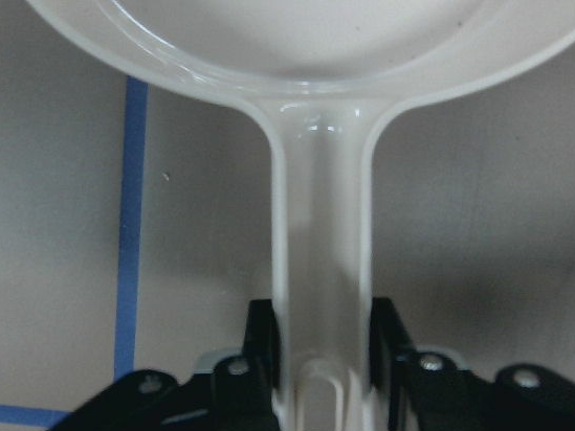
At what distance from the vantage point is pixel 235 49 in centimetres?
18.0

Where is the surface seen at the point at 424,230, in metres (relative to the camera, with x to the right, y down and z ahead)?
(0.066, 0.007, 0.235)

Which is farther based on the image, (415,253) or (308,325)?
(415,253)

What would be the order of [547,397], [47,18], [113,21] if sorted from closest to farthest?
1. [547,397]
2. [47,18]
3. [113,21]

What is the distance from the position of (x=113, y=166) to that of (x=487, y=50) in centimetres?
17.1

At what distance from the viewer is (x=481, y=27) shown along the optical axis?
173mm

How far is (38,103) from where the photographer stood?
9.25 inches

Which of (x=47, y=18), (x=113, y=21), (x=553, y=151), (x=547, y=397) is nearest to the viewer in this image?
(x=547, y=397)

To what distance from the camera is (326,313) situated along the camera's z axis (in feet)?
0.50

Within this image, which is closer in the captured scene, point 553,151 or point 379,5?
point 379,5

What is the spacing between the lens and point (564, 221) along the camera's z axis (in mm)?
234

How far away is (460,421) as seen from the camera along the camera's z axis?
0.09 m

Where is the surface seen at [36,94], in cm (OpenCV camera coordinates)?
(-12.2, -5.9, 23.5)

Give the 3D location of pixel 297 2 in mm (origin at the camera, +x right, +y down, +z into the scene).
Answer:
(4, -77, 176)

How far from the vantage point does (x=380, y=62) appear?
17.7cm

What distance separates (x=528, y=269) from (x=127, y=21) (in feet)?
0.68

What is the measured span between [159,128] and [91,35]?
0.298 ft

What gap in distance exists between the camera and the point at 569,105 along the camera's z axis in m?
0.23

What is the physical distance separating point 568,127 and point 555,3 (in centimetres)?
9.1

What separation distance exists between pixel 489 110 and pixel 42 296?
0.24 m

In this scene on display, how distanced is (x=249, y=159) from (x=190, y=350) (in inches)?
3.90

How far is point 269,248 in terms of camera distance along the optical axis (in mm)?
236

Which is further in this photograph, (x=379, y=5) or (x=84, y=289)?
(x=84, y=289)
